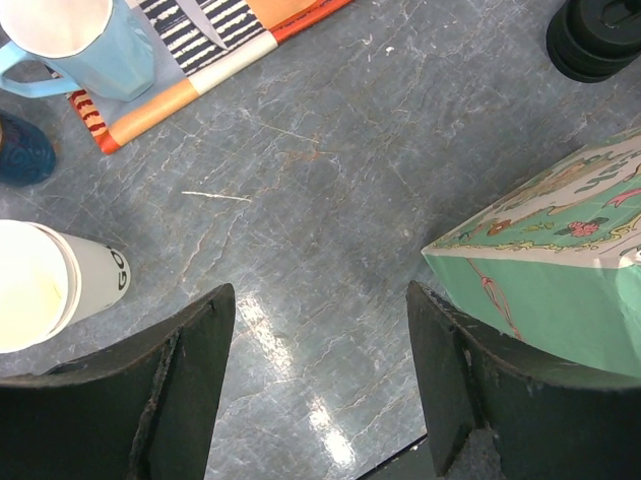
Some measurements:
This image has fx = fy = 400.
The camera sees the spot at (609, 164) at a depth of 256 millimeters.
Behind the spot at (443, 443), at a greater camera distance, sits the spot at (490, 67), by 306 millimeters.
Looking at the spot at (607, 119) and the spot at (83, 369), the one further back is the spot at (607, 119).
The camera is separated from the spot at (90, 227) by 394 millimeters.
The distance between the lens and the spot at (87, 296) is 298 millimeters.
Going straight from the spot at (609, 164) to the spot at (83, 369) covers 305 millimeters.
